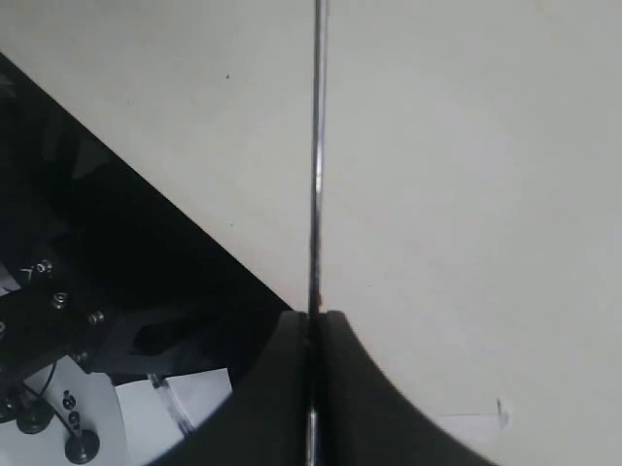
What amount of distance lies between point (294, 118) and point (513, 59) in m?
0.10

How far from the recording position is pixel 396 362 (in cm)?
25.3

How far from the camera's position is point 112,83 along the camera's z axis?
0.953 feet

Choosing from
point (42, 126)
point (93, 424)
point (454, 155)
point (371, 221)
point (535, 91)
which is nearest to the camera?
point (535, 91)

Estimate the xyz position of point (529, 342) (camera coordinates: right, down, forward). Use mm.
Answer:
(100, 58, 219)

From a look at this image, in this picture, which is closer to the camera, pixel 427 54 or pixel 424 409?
pixel 427 54

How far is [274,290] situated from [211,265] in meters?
0.06

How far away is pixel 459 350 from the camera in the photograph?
0.23 metres

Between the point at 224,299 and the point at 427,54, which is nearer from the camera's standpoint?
the point at 427,54

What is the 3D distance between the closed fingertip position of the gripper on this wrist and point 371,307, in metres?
0.14

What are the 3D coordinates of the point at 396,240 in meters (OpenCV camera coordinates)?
(0.043, 0.013, 0.235)

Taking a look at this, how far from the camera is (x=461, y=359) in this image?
0.24 meters

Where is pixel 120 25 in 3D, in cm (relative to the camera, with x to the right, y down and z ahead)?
(-10.8, -10.7, 27.6)

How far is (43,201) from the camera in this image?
0.42 m

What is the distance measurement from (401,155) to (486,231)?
0.166 ft

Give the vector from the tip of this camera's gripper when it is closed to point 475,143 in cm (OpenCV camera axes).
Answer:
(7.0, -6.4, 8.7)

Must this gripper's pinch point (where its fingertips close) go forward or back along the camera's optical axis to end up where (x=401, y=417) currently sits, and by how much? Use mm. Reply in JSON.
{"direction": "back", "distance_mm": 47}

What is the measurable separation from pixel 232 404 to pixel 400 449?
2.7cm

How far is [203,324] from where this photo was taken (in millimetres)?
382

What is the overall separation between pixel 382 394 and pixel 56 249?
296 millimetres

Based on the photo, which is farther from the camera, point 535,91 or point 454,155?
point 454,155

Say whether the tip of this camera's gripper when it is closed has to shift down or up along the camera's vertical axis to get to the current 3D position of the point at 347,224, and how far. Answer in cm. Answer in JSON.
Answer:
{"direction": "up", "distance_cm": 2.8}

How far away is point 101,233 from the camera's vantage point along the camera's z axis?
348 mm

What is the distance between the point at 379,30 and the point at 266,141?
0.08 m

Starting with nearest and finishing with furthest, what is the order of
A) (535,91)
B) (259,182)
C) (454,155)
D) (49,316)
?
(535,91), (454,155), (259,182), (49,316)

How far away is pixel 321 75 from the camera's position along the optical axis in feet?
0.75

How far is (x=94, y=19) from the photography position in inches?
11.15
